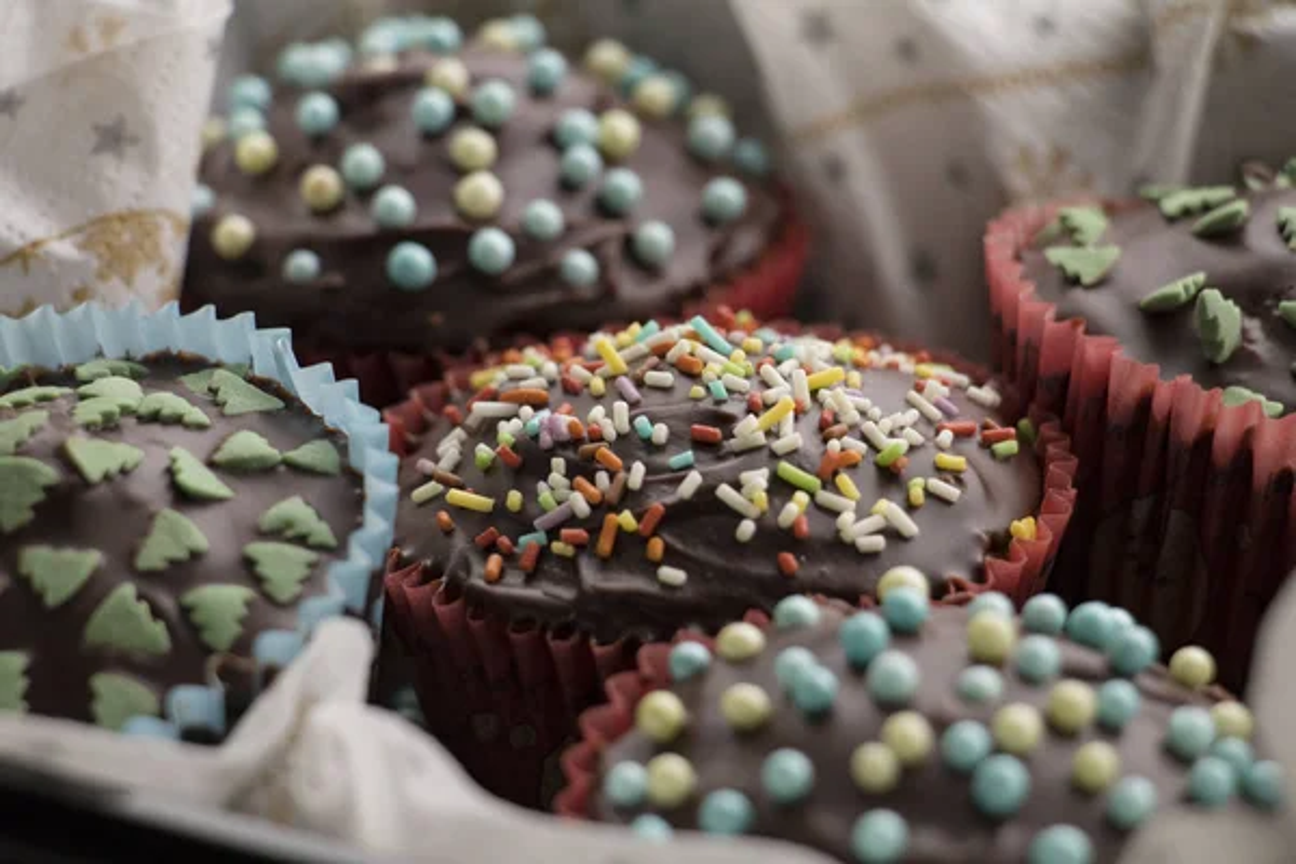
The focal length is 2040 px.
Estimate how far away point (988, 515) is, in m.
0.203
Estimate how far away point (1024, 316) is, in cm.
22.4
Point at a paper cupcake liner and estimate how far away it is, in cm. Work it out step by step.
Position in the image: (560, 666)
Endpoints: (417, 672), (1072, 504)
Size in the image = √((1072 − 417)² + (672 − 504)²) = 676 px
Actual size ≈ 6.8 cm
Distance = focal length × actual size / size in the image = 2040 × 6.8 / 676 = 20.5 cm
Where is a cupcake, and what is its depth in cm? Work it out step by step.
Position in the image: (685, 510)
Endpoints: (387, 575), (1055, 426)
Size in the image = √((1055 − 387)² + (575 − 426)²) = 684 px
Actual size ≈ 6.8 cm
Distance = focal length × actual size / size in the image = 2040 × 6.8 / 684 = 20.3 cm
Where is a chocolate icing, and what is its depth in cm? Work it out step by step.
Position in the image: (707, 521)
Endpoints: (396, 543), (1040, 495)
Size in the image = √((1040 − 396)² + (543 − 495)²) = 646 px
Actual size ≈ 6.2 cm
Distance = focal length × actual size / size in the image = 2040 × 6.2 / 646 = 19.6 cm
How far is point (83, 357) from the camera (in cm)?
20.9
